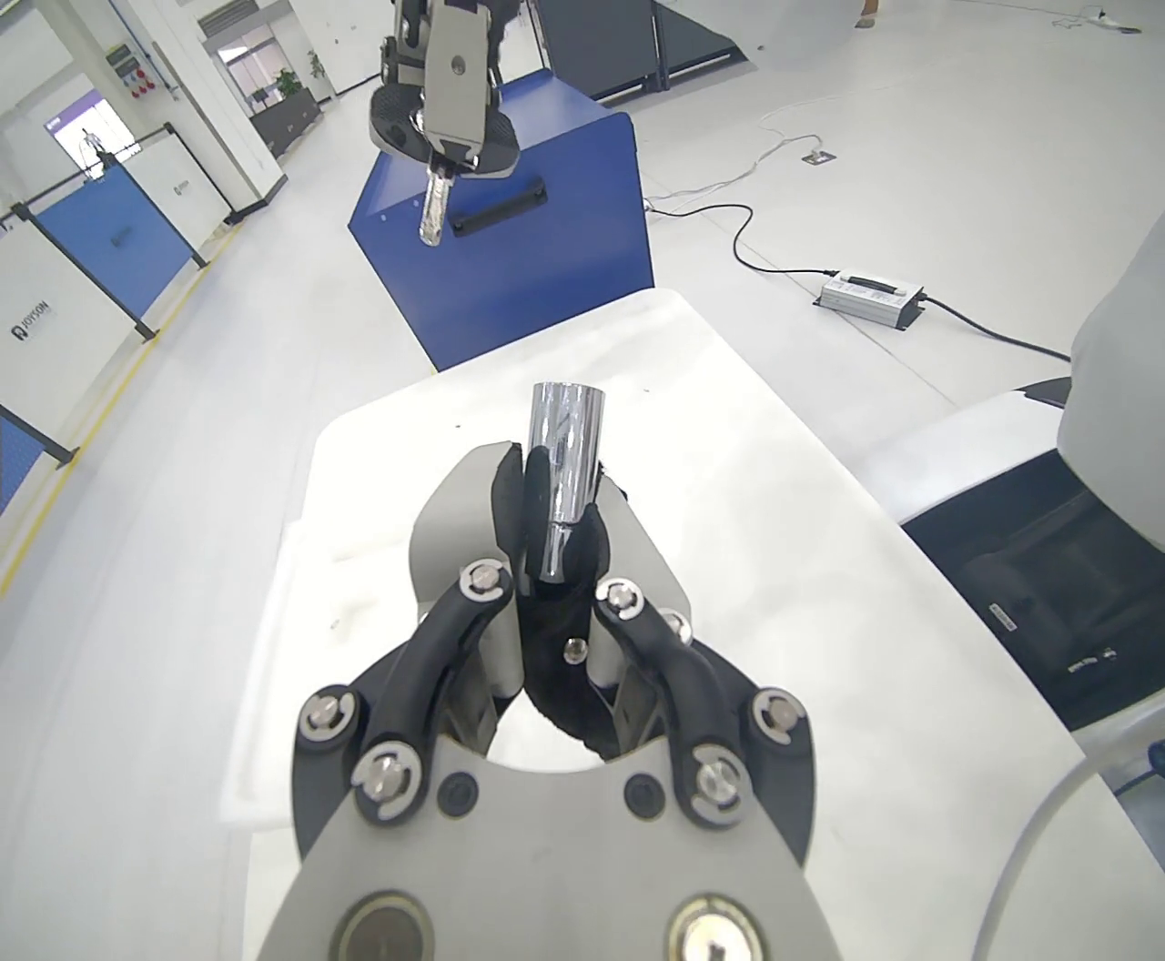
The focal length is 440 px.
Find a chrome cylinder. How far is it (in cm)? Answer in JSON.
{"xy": [568, 411], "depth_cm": 11.3}
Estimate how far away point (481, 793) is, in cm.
5.8
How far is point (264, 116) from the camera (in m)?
5.36
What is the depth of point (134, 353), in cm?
322.8
